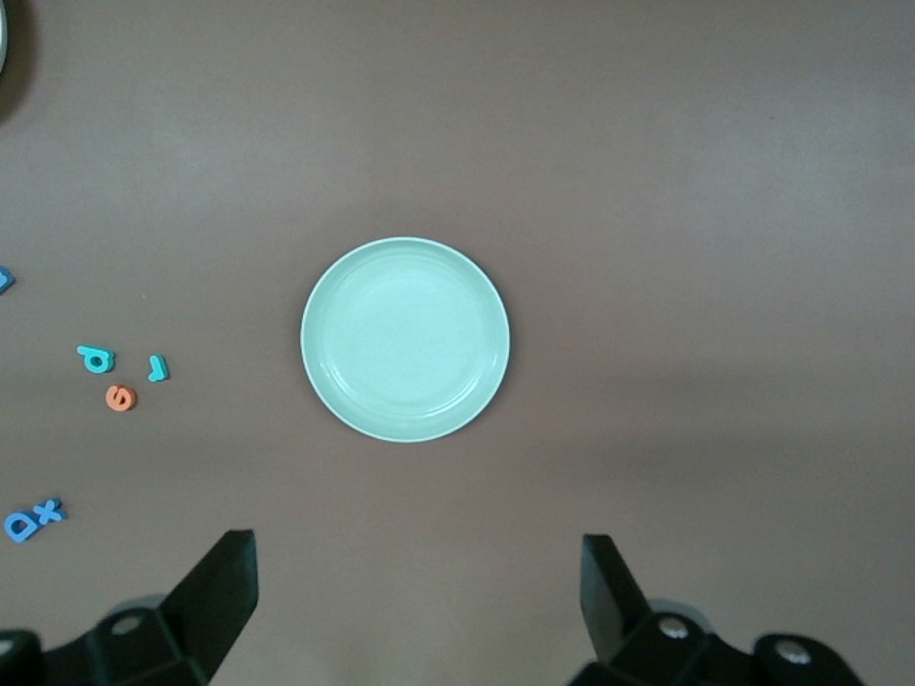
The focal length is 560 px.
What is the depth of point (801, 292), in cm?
54.5
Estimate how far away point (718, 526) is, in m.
0.589
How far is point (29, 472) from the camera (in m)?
0.579
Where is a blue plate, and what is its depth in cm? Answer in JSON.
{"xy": [405, 322], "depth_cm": 54.6}
